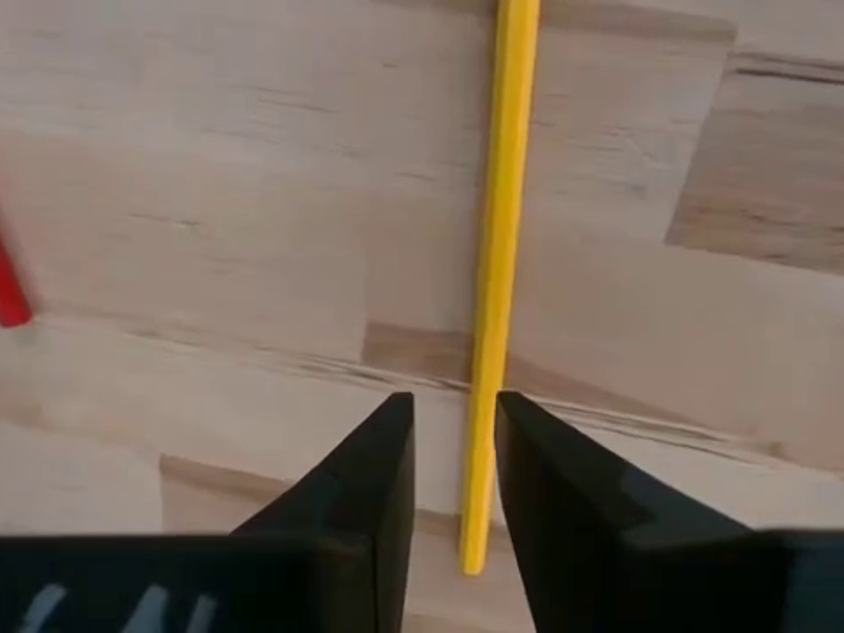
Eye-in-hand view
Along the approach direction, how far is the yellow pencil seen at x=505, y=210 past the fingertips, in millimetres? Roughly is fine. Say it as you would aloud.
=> Twenty-eight millimetres.
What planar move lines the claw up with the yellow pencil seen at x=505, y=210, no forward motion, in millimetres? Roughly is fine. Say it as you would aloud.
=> Right: ten millimetres, then up: thirty-four millimetres.
